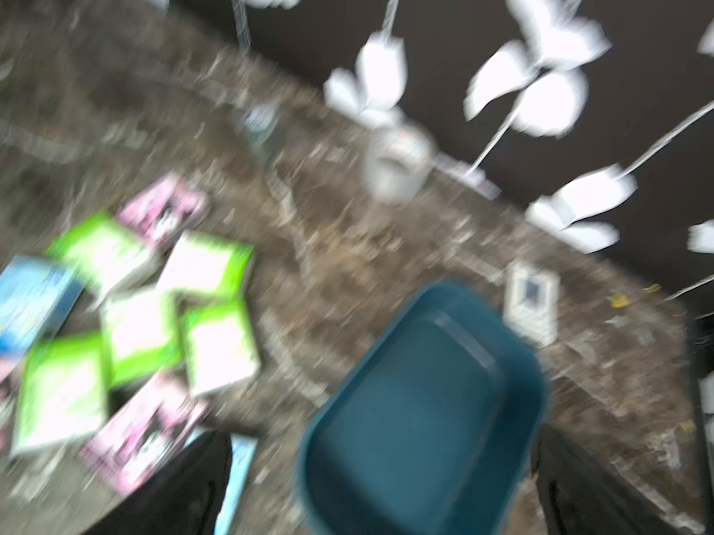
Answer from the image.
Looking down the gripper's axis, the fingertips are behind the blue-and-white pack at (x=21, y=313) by 15.6cm.
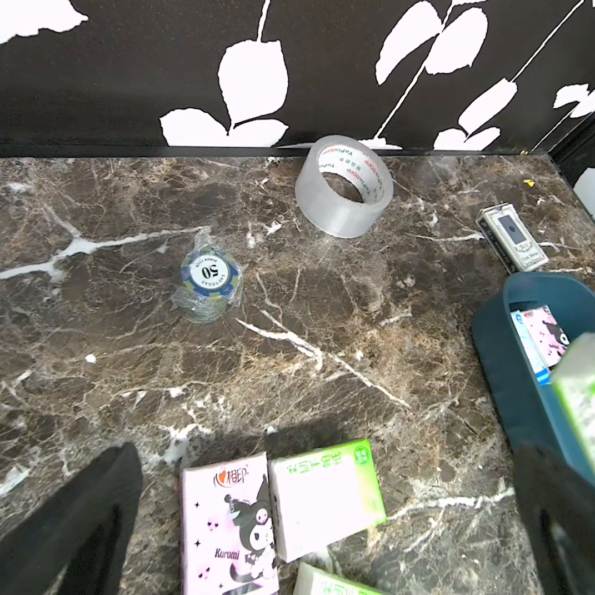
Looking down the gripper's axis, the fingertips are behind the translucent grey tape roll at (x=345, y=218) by 29.4cm.
